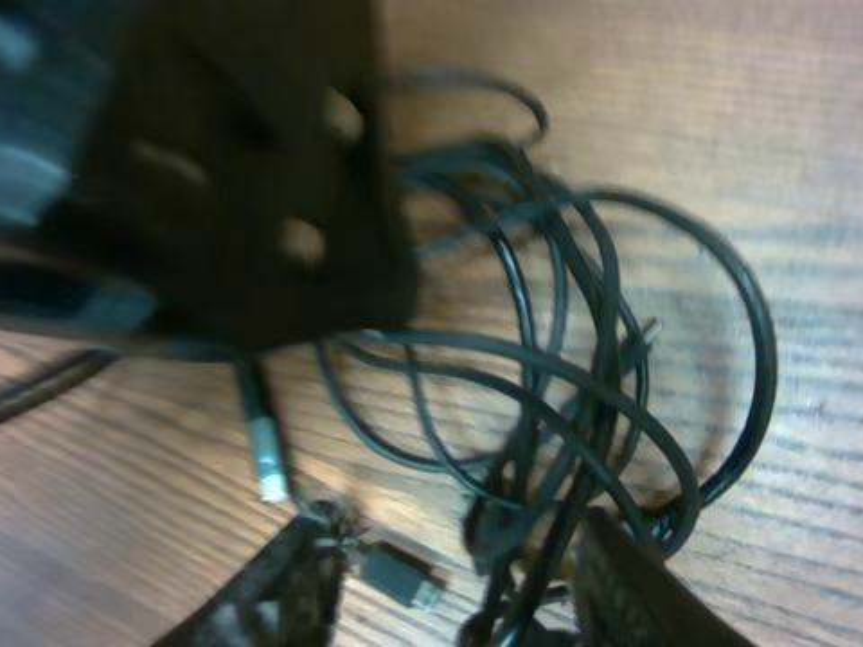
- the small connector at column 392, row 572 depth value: 19 centimeters
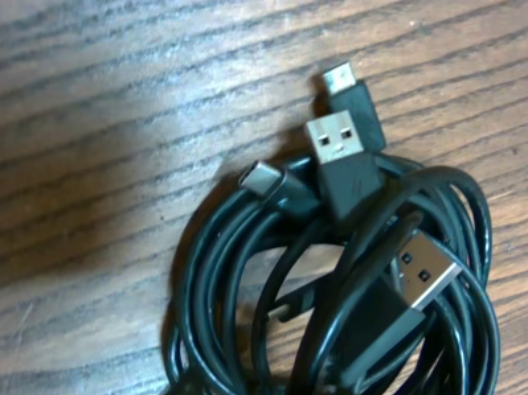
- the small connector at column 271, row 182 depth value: 12 centimeters
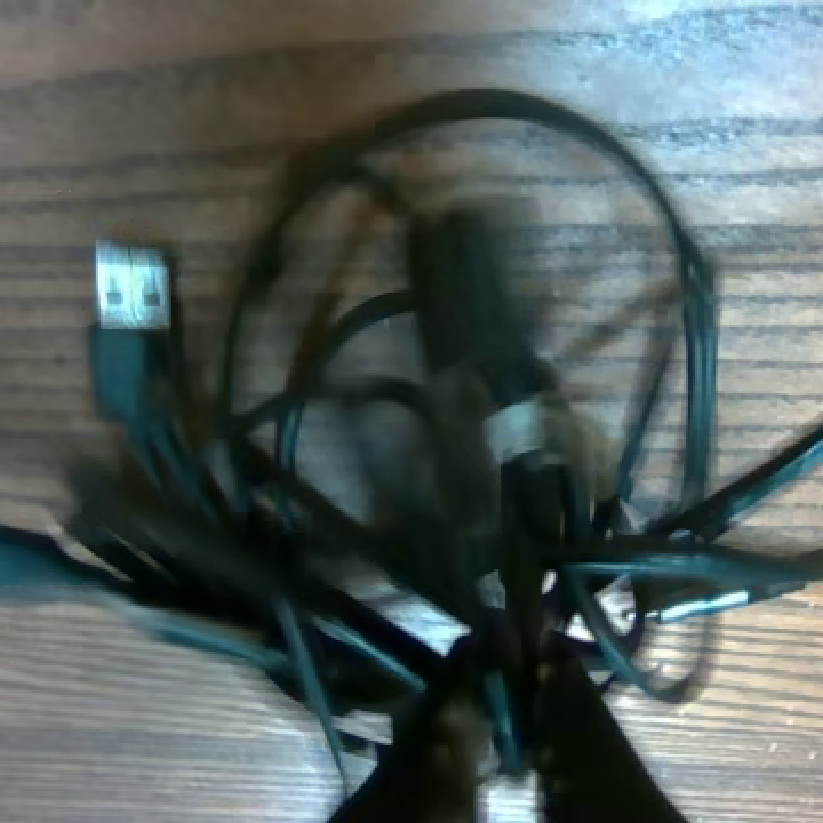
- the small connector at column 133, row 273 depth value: 14 centimeters
